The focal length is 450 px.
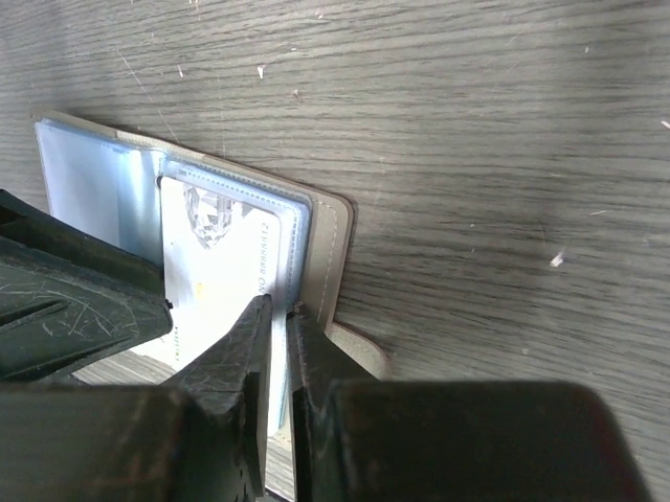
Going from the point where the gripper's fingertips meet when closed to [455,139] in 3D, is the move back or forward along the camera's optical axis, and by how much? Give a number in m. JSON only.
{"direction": "back", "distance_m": 0.036}

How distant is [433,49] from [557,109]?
30mm

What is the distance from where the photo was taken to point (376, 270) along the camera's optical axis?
13.4 centimetres

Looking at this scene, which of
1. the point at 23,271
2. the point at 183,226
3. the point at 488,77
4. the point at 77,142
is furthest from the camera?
the point at 77,142

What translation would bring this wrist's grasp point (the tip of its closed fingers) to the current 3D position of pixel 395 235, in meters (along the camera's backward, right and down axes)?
(0.020, 0.035, -0.024)

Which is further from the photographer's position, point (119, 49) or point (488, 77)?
point (119, 49)

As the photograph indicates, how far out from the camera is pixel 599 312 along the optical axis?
10.8 centimetres

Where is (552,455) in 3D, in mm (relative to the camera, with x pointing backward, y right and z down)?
(-33, 15, 14)

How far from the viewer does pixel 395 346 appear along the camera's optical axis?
0.456 ft

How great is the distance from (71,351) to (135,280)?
1.36 inches

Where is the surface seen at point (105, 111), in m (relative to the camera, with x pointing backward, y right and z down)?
(-0.176, -0.094, -0.057)

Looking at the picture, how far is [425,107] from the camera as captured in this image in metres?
0.113

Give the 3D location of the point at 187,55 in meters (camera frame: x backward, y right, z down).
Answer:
(-0.145, -0.049, -0.064)

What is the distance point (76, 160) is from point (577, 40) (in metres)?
0.186

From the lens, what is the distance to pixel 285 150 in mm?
138

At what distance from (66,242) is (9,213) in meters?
0.021

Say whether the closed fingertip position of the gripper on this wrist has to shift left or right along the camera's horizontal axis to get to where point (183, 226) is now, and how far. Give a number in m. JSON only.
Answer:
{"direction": "left", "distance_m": 0.036}

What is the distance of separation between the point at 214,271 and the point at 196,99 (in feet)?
0.194

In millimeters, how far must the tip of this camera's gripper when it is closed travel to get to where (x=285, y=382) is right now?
32

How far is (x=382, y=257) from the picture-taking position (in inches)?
5.20

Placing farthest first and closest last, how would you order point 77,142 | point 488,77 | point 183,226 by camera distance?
point 77,142
point 183,226
point 488,77

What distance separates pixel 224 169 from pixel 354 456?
0.133m

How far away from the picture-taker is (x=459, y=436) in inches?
1.29

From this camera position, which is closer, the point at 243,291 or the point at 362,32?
the point at 362,32

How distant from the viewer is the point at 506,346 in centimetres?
12.2

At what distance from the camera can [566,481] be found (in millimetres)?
32

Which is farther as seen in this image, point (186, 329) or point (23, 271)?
point (186, 329)
